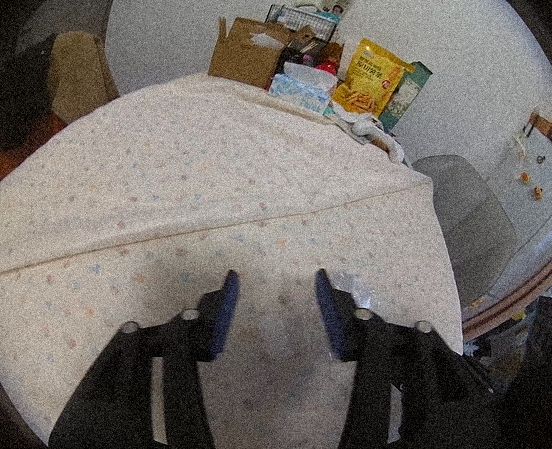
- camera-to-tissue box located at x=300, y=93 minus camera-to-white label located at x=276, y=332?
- 10.5 in
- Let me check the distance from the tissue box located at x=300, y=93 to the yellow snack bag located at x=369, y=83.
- 13.6 in
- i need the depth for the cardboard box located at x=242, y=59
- 15.6 in
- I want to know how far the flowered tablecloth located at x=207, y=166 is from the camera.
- 8.5 in
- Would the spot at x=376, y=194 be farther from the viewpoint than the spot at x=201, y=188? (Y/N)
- Y
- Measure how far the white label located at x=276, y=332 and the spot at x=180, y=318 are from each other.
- 3.5 in
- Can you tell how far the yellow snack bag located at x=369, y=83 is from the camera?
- 21.6 in
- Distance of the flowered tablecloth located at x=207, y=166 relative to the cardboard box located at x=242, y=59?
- 14.7 in
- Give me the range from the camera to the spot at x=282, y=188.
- 9.2 in
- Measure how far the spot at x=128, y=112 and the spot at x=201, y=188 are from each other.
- 8.0 in
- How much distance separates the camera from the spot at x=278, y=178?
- 9.6 in
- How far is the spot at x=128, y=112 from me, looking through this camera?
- 9.1 in
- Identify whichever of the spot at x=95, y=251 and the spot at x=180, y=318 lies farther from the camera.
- the spot at x=95, y=251
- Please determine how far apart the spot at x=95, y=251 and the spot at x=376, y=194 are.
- 14.1 in
